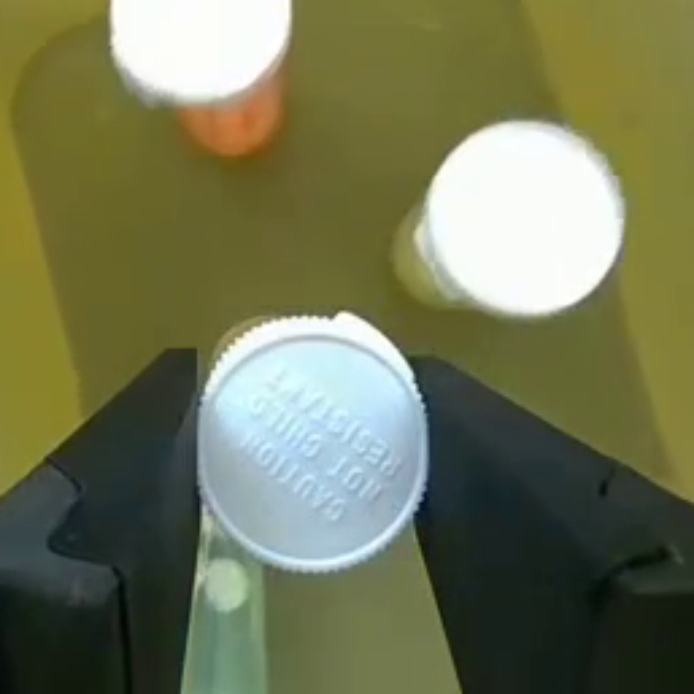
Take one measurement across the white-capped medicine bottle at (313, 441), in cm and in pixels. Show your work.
Actual size ≈ 2.7 cm
Endpoints: (313, 317), (313, 573)
Size in the image = 573 - 317 = 256 px
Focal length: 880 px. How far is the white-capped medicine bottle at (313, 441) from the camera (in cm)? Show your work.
Depth = focal length × actual size / size in the image = 880 × 2.7 / 256 = 9.3 cm
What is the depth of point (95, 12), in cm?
20.1
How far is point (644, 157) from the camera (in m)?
0.164
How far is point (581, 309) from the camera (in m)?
0.193
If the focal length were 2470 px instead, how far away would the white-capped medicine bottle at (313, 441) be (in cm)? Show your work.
Depth = focal length × actual size / size in the image = 2470 × 2.7 / 256 = 26.1 cm
